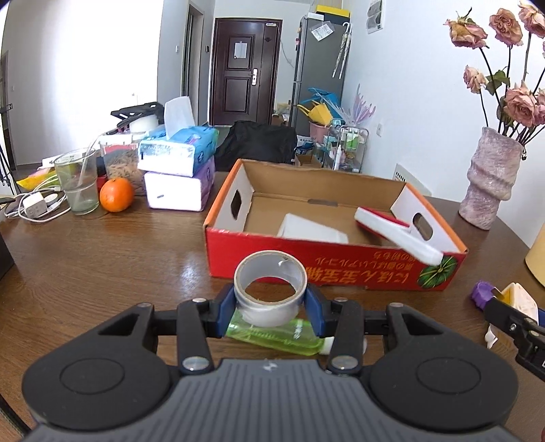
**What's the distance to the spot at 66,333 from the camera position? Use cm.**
18.6

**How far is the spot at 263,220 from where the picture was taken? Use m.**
0.403

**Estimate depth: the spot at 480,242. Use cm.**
41.8

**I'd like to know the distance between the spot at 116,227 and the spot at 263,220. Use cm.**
23.9

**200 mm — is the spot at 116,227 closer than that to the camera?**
No

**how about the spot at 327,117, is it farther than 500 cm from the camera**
No

